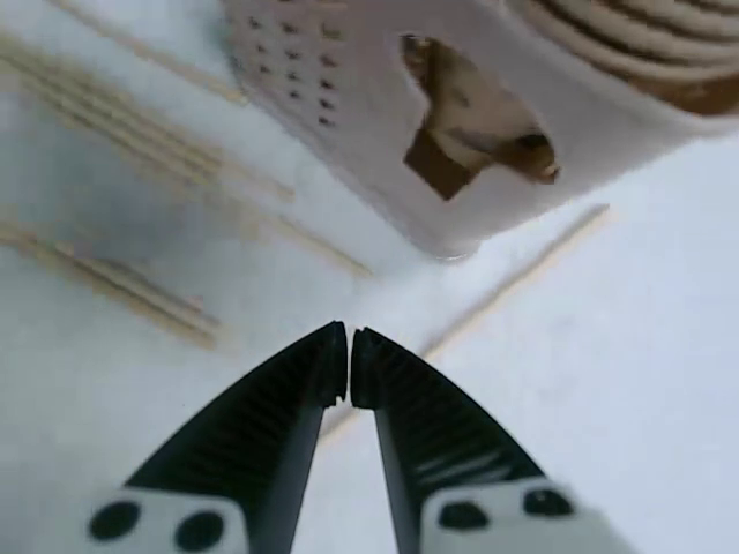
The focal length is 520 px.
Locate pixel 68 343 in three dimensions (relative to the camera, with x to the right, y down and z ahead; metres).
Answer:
(-0.128, 0.027, 0.215)

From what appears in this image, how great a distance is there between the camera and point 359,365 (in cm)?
13.0

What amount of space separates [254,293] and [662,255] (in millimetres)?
198

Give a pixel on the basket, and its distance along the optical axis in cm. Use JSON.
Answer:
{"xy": [370, 162], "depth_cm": 20.7}

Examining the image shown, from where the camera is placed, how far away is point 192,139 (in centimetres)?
23.6

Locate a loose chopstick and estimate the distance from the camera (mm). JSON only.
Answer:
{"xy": [520, 278], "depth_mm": 249}

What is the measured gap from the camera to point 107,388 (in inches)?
8.47

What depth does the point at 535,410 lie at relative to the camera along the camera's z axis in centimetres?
24.0

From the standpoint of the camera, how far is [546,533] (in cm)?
7.1

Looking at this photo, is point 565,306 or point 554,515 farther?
point 565,306

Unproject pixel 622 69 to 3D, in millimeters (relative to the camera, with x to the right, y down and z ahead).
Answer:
(41, -35, 88)

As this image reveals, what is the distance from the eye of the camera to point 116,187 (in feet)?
0.748

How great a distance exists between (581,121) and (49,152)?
222mm

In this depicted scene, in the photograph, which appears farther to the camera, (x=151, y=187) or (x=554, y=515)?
(x=151, y=187)

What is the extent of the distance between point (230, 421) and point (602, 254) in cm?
21.2

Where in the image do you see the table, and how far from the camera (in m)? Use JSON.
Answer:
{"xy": [647, 394], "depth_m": 0.248}

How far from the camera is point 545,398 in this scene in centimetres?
24.2

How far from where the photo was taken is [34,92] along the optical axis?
0.752 ft

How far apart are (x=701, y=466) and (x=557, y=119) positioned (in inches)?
8.64

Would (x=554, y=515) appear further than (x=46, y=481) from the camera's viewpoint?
No
